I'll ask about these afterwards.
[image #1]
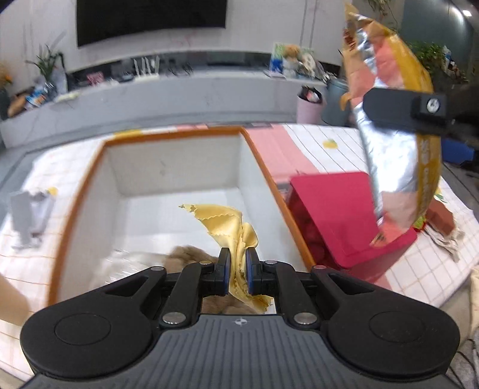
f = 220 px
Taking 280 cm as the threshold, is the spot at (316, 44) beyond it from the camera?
No
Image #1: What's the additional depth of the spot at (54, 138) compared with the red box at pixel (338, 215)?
113 cm
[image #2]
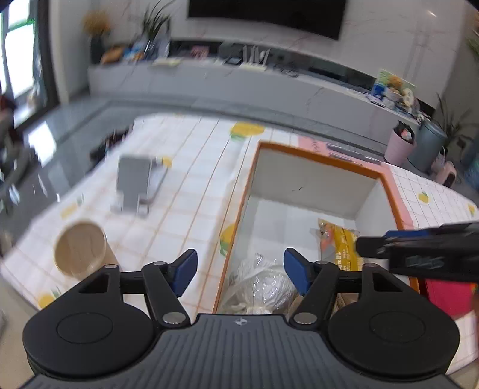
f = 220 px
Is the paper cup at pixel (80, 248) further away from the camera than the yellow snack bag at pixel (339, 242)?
No
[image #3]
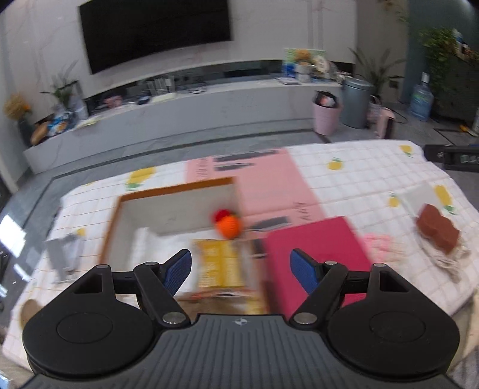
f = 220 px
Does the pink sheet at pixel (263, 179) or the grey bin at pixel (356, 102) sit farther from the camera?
The grey bin
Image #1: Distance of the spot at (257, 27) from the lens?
143 cm
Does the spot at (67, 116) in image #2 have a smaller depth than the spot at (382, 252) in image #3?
No
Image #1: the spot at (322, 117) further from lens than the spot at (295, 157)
Yes
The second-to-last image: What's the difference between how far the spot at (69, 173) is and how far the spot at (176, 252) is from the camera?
66 cm
